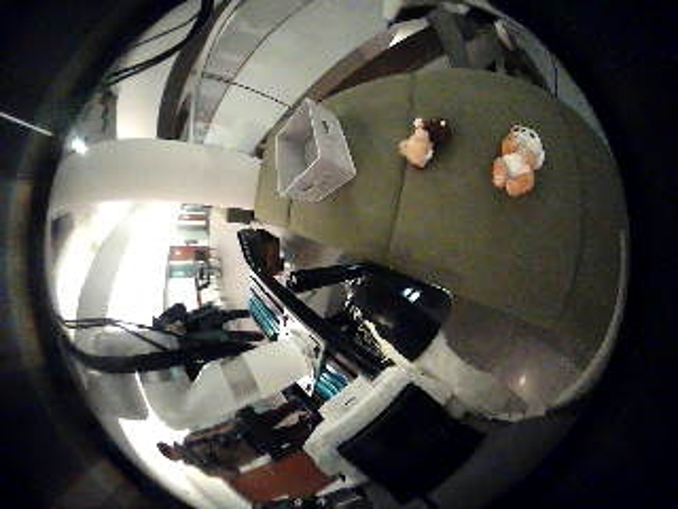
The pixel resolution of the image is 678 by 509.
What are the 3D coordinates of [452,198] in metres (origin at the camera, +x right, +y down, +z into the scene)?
(0.289, -0.130, 0.329)

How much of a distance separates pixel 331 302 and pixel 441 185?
67.9cm

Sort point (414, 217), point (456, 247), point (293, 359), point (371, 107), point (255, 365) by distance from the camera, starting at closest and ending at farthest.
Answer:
point (255, 365), point (293, 359), point (456, 247), point (414, 217), point (371, 107)

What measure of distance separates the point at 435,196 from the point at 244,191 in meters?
1.533

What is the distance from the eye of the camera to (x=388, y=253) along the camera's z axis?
469 millimetres

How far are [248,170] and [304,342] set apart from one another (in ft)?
5.121

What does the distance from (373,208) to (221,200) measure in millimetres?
1398

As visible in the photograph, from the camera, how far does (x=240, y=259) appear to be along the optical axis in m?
3.060

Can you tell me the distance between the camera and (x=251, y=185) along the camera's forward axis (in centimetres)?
133.1

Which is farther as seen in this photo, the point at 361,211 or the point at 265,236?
the point at 265,236

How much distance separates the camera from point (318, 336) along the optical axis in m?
0.266

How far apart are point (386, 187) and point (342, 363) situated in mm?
467

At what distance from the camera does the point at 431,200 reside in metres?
0.367

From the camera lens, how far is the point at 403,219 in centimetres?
42.7

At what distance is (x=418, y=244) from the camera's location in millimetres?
402

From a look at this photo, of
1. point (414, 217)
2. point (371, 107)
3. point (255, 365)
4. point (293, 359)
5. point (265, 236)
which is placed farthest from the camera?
point (265, 236)

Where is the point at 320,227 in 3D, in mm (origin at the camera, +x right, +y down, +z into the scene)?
(-64, -94, 659)

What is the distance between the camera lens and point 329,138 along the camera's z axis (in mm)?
449

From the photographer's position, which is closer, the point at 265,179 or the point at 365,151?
the point at 365,151

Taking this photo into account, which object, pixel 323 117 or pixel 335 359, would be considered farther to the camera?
pixel 323 117

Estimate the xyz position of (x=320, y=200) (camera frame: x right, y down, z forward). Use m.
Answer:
(-0.064, -0.210, 0.645)

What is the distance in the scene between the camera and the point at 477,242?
0.295 meters

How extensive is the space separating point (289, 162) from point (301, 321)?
628mm
